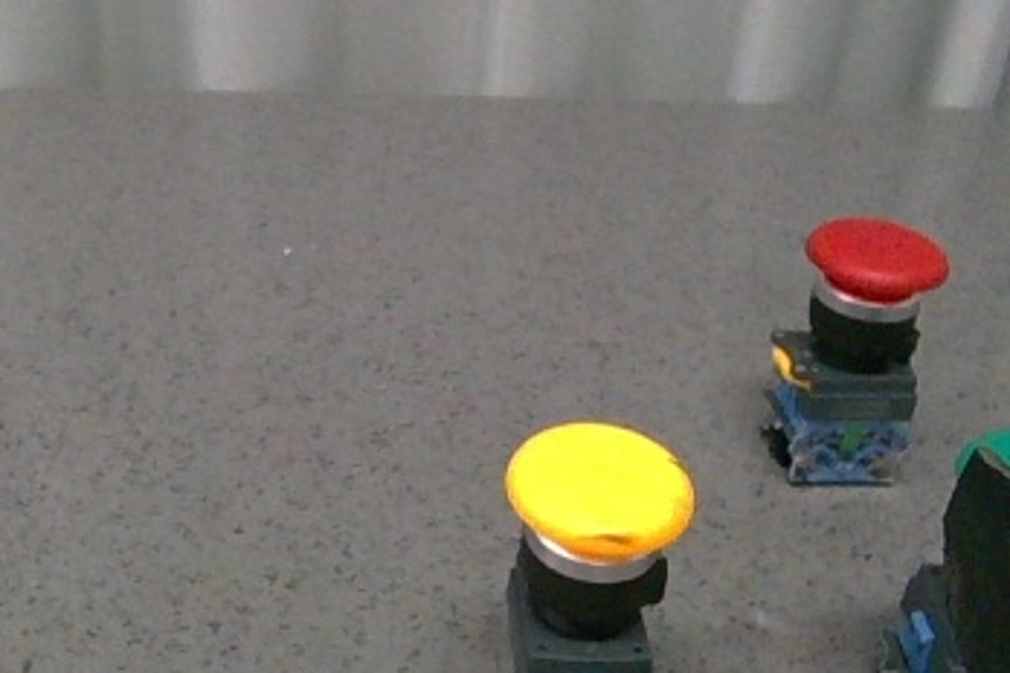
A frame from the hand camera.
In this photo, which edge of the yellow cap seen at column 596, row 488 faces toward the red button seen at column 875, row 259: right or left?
right

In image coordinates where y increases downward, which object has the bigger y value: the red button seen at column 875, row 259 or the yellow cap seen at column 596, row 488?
the yellow cap

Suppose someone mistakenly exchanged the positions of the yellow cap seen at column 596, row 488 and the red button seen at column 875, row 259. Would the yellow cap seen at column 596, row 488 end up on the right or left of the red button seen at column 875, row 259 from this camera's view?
right

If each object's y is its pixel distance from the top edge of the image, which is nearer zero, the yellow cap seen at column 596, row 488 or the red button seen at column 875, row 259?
the red button

